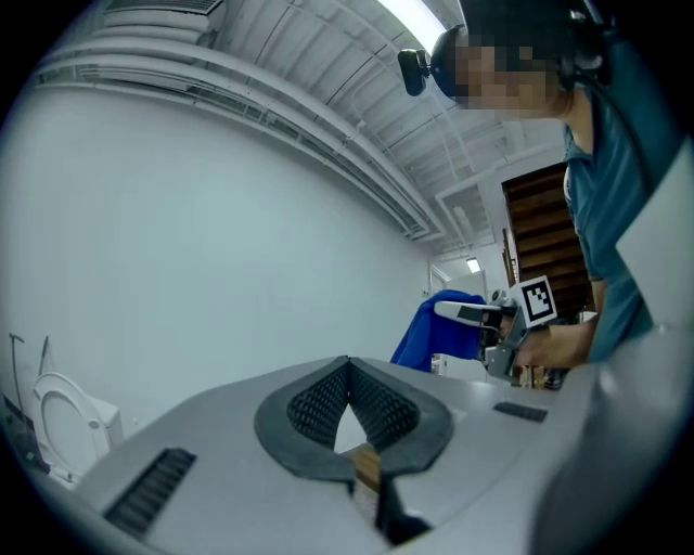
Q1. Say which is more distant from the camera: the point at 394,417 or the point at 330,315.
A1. point at 330,315

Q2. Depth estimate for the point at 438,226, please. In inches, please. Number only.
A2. 67.8

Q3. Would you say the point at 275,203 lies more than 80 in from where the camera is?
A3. no

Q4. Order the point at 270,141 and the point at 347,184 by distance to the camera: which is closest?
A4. point at 270,141

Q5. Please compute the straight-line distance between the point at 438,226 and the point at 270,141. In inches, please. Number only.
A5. 74.7

